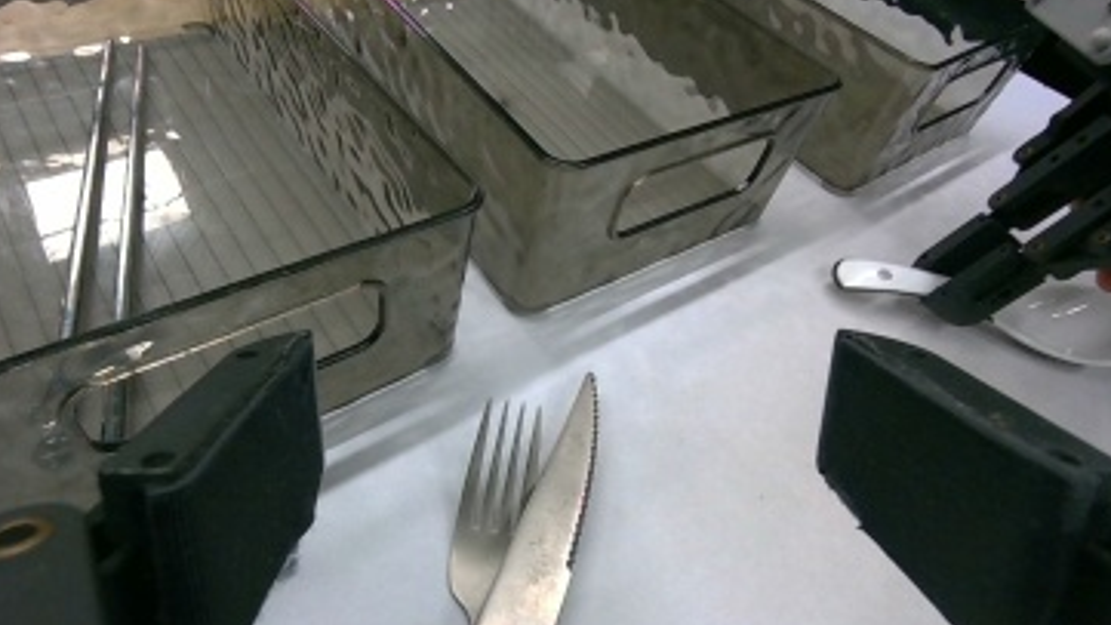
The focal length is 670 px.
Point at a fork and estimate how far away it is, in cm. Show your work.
Location: (493, 497)
Edge pixels: (461, 507), (515, 521)
Size in pixels = √((515 − 461)² + (521 − 507)²) = 56 px
Physical size ≈ 1.8 cm
Depth = focal length × physical size / size in pixels = 670 × 1.8 / 56 = 21.5 cm
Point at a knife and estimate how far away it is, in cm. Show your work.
Location: (521, 608)
Edge pixels: (518, 530), (573, 552)
Size in pixels = √((573 − 518)² + (552 − 530)²) = 59 px
Physical size ≈ 1.7 cm
Depth = focal length × physical size / size in pixels = 670 × 1.7 / 59 = 19.3 cm
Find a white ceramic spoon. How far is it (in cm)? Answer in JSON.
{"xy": [1078, 324], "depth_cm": 31.7}
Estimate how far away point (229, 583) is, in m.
0.070
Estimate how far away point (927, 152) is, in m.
0.399
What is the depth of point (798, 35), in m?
0.337
